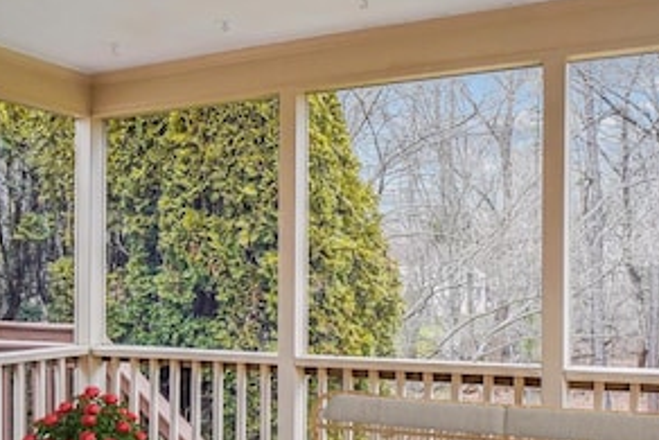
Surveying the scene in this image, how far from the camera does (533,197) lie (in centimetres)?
346

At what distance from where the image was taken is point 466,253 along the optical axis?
3634mm

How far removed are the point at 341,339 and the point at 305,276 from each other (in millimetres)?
451

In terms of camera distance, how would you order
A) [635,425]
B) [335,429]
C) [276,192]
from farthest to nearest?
1. [276,192]
2. [335,429]
3. [635,425]

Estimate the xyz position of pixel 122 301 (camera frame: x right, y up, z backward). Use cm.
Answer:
(-124, -50, -461)

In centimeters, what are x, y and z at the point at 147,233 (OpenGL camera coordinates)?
(-108, -9, -459)

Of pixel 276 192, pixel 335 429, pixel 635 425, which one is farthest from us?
pixel 276 192

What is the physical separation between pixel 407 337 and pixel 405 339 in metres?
0.02

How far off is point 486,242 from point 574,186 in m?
0.50

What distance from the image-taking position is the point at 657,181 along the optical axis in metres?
3.22

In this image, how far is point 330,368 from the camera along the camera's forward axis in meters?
3.73

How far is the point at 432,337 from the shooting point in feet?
12.1

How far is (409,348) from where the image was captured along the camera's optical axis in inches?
148

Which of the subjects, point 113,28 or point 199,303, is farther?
point 199,303

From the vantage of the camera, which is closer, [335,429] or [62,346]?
[335,429]

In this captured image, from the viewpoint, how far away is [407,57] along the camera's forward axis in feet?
11.7

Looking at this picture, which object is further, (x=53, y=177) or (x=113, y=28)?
(x=53, y=177)

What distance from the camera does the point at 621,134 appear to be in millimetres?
3307

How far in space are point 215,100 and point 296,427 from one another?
177cm

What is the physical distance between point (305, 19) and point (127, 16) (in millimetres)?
806

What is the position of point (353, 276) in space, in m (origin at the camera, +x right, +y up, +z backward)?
(0.13, -0.31, -4.04)

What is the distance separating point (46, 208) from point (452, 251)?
235 centimetres

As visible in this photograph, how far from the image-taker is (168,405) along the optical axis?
4.47m
